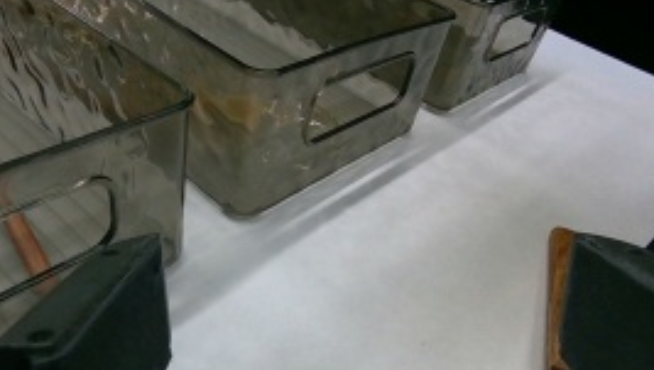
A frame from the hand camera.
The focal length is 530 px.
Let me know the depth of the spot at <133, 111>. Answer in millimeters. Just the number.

204

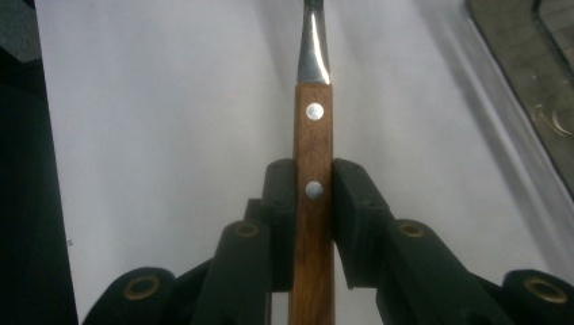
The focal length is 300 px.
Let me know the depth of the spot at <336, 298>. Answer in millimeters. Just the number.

135

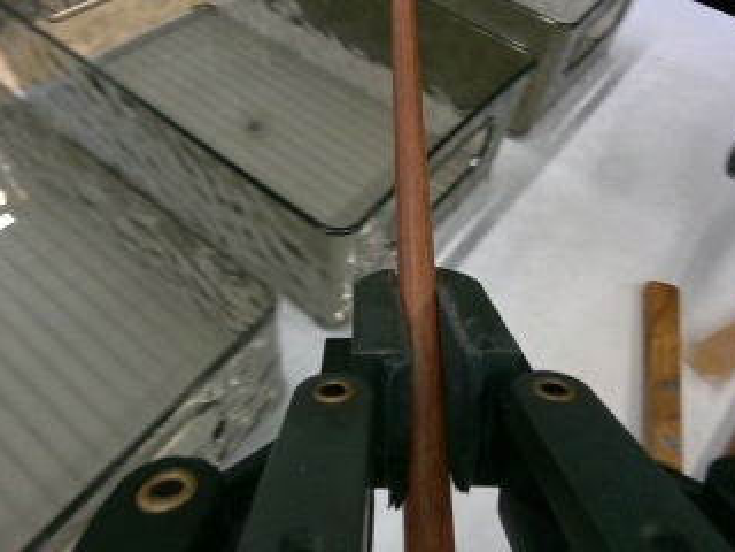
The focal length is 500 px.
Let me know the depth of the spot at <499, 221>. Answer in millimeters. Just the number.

282

